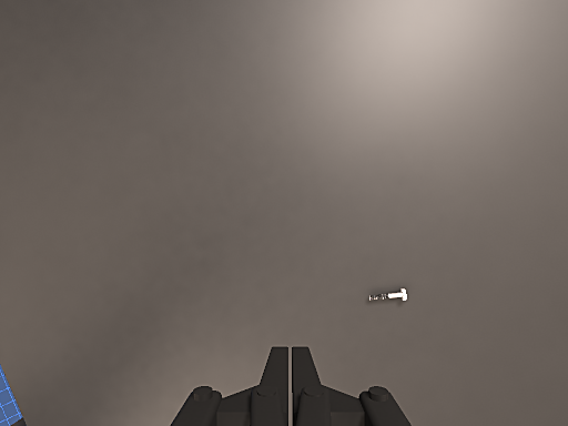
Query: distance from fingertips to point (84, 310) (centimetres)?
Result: 17.8
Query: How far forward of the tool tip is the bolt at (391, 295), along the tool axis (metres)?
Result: 0.101
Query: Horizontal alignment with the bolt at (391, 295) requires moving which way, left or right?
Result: right
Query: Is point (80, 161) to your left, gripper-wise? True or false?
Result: true
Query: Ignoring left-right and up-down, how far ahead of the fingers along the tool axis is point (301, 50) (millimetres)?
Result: 113
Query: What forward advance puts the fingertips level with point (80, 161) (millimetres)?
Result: 119
